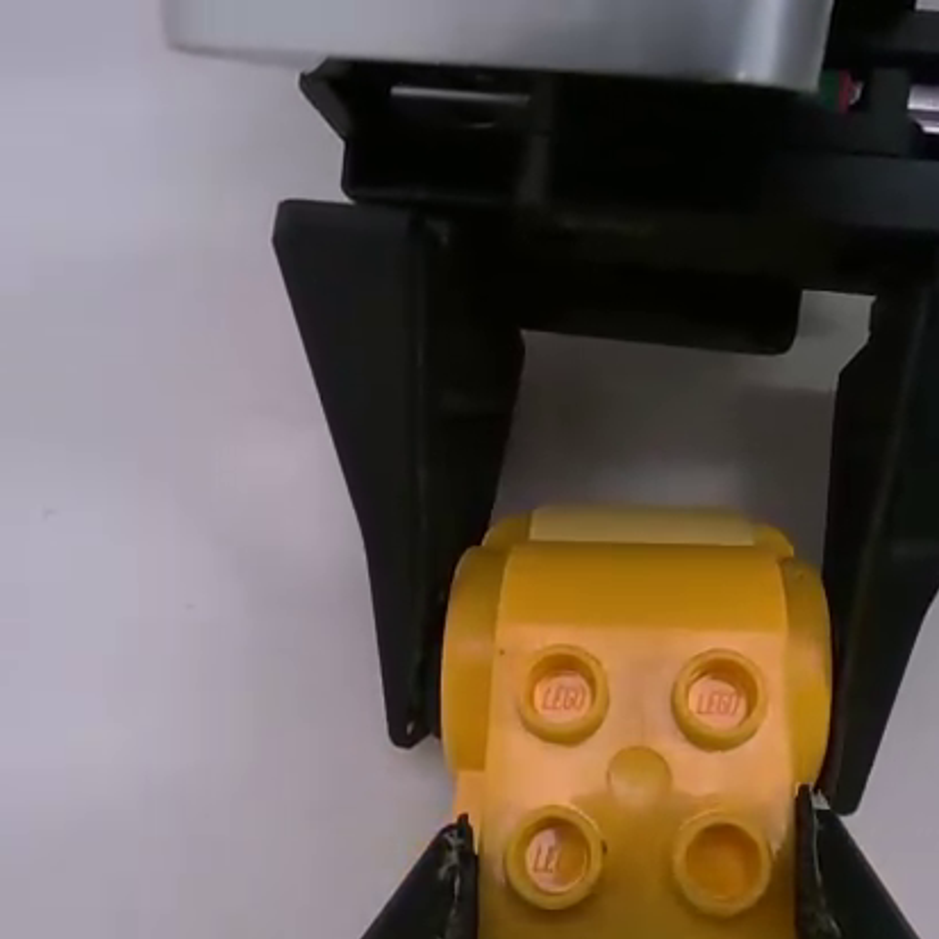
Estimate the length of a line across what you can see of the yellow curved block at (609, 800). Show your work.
Actual size ≈ 3.8 cm
Edge pixels: (458, 800), (792, 800)
Apparent size = 792 − 458 = 334 px
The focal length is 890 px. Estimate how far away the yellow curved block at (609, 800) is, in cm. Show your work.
Depth = focal length × actual size / apparent size = 890 × 3.8 / 334 = 10.1 cm
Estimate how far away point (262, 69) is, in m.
0.214
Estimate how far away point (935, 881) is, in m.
0.141
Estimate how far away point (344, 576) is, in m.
0.162
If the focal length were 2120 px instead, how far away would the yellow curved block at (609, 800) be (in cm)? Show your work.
Depth = focal length × actual size / apparent size = 2120 × 3.8 / 334 = 24.1 cm
